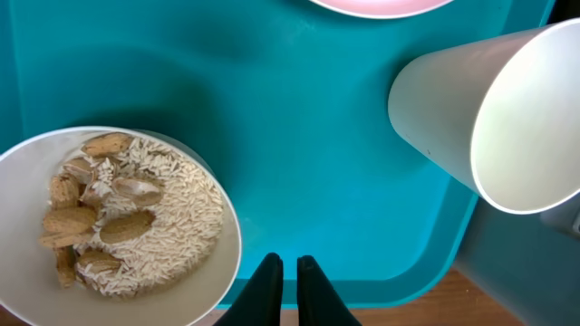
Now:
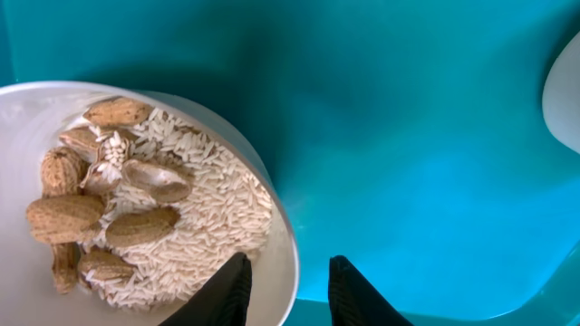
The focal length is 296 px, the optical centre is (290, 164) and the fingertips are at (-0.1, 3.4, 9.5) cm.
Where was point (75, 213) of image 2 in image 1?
[78, 219]
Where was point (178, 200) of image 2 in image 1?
[154, 203]
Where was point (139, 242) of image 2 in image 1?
[125, 238]
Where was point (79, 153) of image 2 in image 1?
[76, 177]
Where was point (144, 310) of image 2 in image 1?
[130, 295]
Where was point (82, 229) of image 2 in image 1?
[81, 233]
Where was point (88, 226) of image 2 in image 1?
[85, 230]
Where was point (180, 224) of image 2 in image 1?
[156, 222]
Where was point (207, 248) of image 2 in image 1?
[177, 239]
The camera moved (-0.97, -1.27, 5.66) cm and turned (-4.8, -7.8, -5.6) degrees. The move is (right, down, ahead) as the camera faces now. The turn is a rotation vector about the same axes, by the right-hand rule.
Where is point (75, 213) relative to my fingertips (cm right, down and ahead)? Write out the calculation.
In image 1: (78, 219)
Lens distortion: small
Without the rotation = (78, 219) rotated by (4.8, 7.8, 5.6) degrees = (133, 173)
Parallax in x = 133 - 75 = 58 px
Pixels from centre = 133 - 290 = -157 px
Depth = (focal length * move right - pixels from centre * move ahead) / parallax = (296 * (-0.97) - (-157) * 5.66) / 58 = (-287.12 - (-888.62)) / 58 = 601.5 / 58 = 10.4 cm
Right of the camera ≈ -7.7 cm
Down from the camera ≈ 1.8 cm
From the fingertips = (right, down, depth) - fingertips = (-7.7, 1.8, 10.4) - (-0.1, 3.4, 9.5) = (-7.6, -1.6, 0.9) cm
Would closing now pinch that exact spot? no
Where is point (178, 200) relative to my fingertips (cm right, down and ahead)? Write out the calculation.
In image 1: (154, 203)
Lens distortion: small
Without the rotation = (154, 203) rotated by (4.8, 7.8, 5.6) degrees = (199, 166)
Parallax in y = 166 - 200 = -34 px
Pixels from centre = 166 - 164 = 2 px
Depth = (focal length * move down - pixels from centre * move ahead) / parallax = (296 * (-1.27) - 2 * 5.66) / (-34) = (-375.92 - 11.32) / (-34) = -387.24 / (-34) = 11.4 cm
Right of the camera = (x - centre x) * depth / focal length = (178 - 290) * 11.4 / 296 = -4.3 cm
Down from the camera = (y - centre y) * depth / focal length = (200 - 164) * 11.4 / 296 = 1.4 cm
From the fingertips = (right, down, depth) - fingertips = (-4.3, 1.4, 11.4) - (-0.1, 3.4, 9.5) = (-4.2, -2.0, 1.9) cm
Would closing now pinch that exact spot? no
